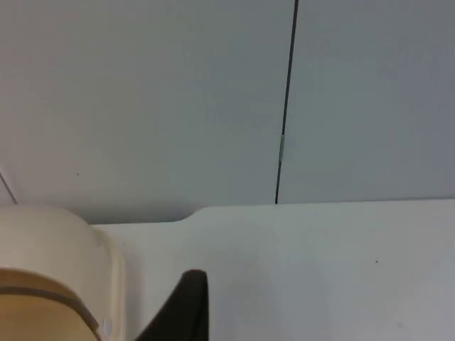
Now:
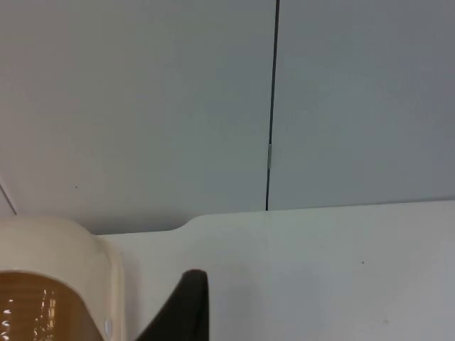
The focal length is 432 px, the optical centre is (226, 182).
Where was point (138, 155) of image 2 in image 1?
[143, 142]
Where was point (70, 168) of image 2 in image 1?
[71, 154]
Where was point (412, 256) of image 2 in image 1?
[428, 257]
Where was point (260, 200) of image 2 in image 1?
[269, 193]
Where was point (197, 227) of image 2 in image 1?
[202, 219]
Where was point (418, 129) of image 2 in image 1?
[440, 123]
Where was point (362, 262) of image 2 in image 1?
[375, 261]
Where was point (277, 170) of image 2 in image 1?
[288, 163]
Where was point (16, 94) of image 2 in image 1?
[14, 74]
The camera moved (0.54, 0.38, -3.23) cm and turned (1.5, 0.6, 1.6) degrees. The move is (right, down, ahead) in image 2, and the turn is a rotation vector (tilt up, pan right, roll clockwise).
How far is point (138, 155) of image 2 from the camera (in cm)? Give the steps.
In image 1: (143, 142)
Lens distortion: small
With the camera's turn undone = (143, 142) rotated by (-1.5, -0.6, -1.6) degrees = (138, 156)
Disparity in y = 156 - 155 = 1 px, too small to triangulate
Depth by eye: about 62.4 cm
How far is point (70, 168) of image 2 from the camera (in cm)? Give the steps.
In image 1: (71, 154)
Lens distortion: small
With the camera's turn undone = (71, 154) rotated by (-1.5, -0.6, -1.6) degrees = (66, 170)
Disparity in x = 66 - 70 = -4 px, too small to triangulate
Depth by eye: about 63.4 cm
